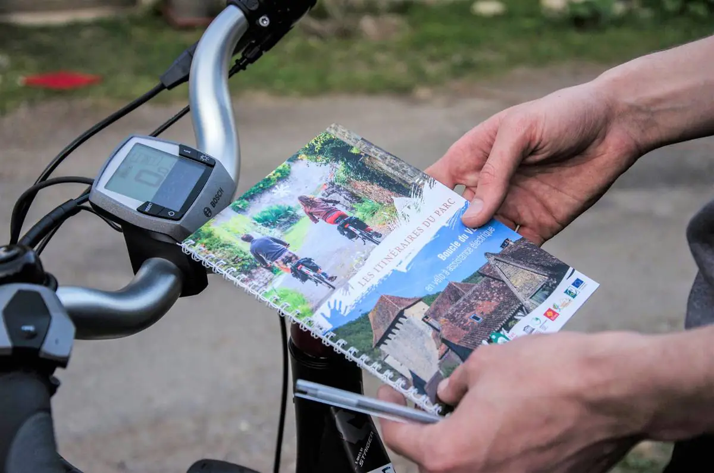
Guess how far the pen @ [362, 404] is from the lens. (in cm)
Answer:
It's 58.8 cm away.
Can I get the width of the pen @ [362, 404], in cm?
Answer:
My estimate is 0.9 cm.
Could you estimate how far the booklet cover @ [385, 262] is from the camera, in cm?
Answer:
Roughly 64.6 cm from the viewpoint.
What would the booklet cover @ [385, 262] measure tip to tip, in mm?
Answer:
Estimated 211 mm.
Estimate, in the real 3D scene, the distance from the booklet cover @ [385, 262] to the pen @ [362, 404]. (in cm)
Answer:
It's about 9.5 cm.
